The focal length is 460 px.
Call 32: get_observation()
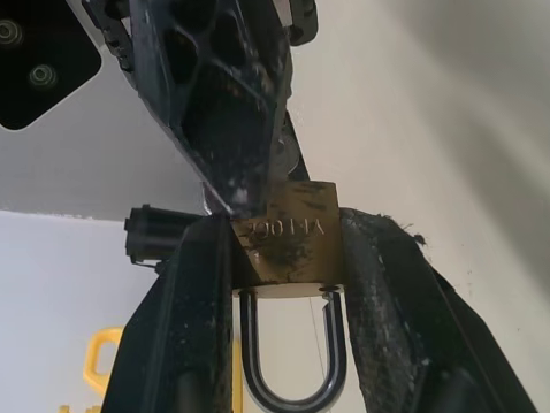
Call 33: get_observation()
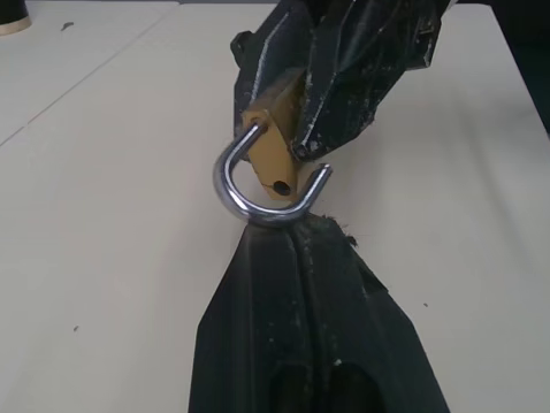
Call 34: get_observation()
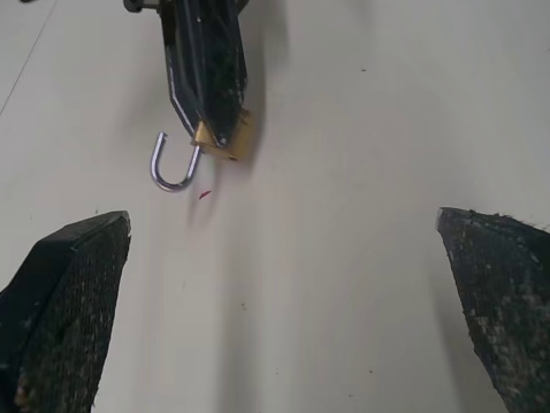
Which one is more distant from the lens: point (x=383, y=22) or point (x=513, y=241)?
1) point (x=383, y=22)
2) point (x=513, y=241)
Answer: 1
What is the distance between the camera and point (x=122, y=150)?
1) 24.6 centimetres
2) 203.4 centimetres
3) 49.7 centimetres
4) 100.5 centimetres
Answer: 1
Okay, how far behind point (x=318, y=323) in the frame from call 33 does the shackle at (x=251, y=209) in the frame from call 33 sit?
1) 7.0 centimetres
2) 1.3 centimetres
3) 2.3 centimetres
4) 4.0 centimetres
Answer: 3
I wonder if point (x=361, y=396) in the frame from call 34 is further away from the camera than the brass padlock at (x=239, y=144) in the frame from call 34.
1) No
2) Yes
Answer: 1
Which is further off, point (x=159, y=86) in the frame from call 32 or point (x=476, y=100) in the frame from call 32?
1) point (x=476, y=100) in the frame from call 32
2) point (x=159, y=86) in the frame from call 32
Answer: 1
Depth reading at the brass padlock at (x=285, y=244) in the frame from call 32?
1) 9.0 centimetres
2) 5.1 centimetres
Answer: 1
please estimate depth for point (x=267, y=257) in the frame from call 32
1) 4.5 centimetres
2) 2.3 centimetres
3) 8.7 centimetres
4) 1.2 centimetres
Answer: 3
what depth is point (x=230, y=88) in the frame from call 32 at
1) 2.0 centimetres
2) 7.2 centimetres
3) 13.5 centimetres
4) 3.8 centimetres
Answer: 2
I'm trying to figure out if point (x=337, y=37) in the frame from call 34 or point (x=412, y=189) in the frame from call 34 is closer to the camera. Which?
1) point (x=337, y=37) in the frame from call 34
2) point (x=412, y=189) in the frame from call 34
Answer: 2
